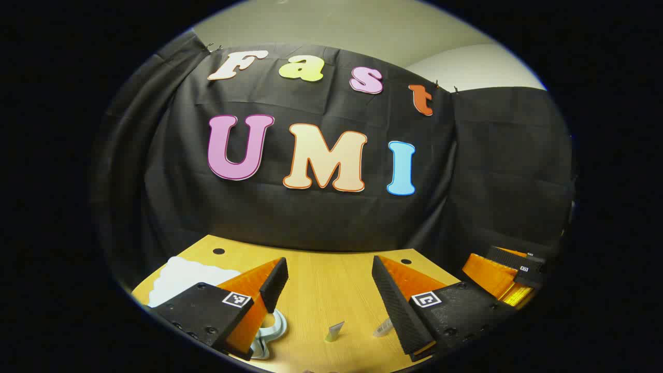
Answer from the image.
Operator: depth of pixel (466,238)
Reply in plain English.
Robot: Its depth is about 22.7 inches.
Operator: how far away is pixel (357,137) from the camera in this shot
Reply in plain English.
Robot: The depth is 24.5 inches.
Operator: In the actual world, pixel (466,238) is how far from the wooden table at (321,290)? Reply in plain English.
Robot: approx 28.1 inches
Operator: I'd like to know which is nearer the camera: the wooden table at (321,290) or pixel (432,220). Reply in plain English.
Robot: The wooden table at (321,290) sits closer.
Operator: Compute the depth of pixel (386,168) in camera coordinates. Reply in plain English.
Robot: Roughly 26.2 inches.
